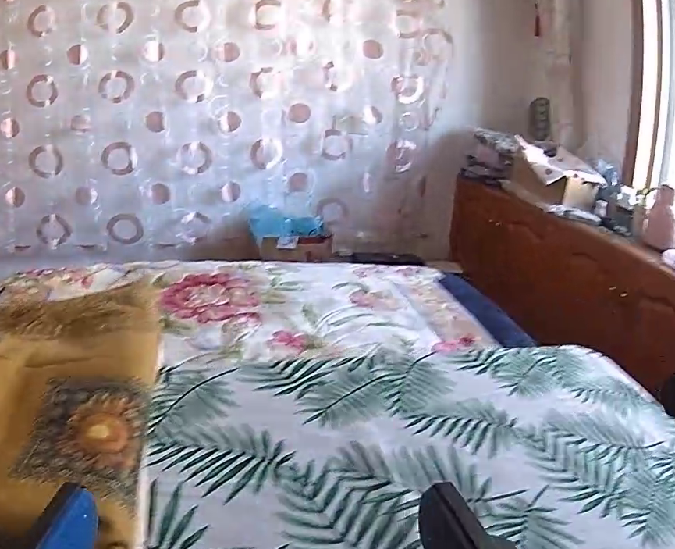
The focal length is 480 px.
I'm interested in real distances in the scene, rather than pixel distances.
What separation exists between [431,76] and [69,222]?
1675 millimetres

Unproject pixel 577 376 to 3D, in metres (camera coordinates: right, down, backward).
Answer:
(0.259, 0.095, -0.465)

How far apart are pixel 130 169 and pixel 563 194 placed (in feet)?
5.45

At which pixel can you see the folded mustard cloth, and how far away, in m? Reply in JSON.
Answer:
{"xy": [51, 412], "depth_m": 0.249}

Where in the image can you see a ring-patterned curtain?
(191,100)

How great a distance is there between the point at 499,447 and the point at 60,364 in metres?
0.34

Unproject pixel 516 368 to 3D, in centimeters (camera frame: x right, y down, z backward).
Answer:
(18.6, 8.8, -46.6)

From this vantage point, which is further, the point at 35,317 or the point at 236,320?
the point at 236,320

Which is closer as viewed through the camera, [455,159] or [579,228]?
[579,228]

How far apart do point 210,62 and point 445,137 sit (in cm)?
106.2

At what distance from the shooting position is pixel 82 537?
0.286 feet

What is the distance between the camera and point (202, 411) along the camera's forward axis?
0.35 metres

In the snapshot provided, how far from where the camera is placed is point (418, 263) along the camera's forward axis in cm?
219.2

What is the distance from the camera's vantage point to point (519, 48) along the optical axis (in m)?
2.08

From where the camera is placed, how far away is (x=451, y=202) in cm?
225.8

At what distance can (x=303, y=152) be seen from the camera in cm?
200.3

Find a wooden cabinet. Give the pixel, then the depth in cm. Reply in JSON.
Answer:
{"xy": [581, 279], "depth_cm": 152.5}

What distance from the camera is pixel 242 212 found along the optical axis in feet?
6.59

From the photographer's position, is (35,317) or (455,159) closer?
(35,317)

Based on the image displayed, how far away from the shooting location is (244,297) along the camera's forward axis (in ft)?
3.81

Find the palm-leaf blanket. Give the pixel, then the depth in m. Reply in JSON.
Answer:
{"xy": [425, 467], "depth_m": 0.318}
